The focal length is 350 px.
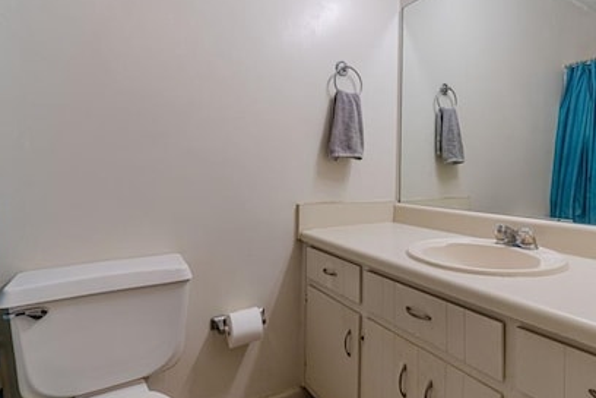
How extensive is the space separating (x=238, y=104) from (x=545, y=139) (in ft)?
3.92

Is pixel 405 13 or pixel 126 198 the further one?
pixel 405 13

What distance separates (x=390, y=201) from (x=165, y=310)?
110cm

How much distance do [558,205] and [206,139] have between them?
1324mm

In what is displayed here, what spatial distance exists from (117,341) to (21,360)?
0.70ft

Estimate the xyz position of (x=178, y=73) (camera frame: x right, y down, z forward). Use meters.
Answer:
(-0.42, -0.46, 1.38)

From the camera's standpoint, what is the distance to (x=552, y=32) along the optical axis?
1.12 m

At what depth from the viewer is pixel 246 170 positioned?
1.50 m

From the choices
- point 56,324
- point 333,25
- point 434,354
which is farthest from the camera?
point 333,25

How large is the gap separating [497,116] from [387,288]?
0.91 m

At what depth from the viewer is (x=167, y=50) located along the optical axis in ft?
4.46

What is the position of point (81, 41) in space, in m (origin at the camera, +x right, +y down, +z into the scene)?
(-0.68, -0.51, 1.27)

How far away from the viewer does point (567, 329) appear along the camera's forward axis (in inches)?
21.9

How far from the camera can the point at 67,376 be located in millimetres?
1161

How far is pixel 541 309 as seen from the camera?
60cm

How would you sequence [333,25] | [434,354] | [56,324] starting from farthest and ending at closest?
1. [333,25]
2. [56,324]
3. [434,354]

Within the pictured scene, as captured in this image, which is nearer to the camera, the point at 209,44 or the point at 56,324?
the point at 56,324

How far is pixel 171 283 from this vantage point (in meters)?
1.23

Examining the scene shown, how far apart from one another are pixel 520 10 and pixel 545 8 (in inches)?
4.4

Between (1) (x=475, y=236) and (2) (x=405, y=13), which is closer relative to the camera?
(1) (x=475, y=236)

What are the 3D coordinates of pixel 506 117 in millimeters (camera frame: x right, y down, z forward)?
(881, -343, 1326)

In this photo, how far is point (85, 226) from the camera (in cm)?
131

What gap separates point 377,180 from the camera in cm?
174
